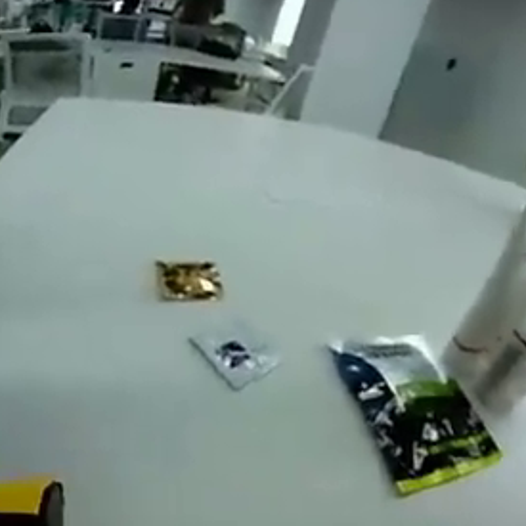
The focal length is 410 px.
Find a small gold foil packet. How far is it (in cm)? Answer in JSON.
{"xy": [178, 280], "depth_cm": 38.2}
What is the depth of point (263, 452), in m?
0.262
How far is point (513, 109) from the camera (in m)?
2.514
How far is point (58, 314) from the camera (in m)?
0.298
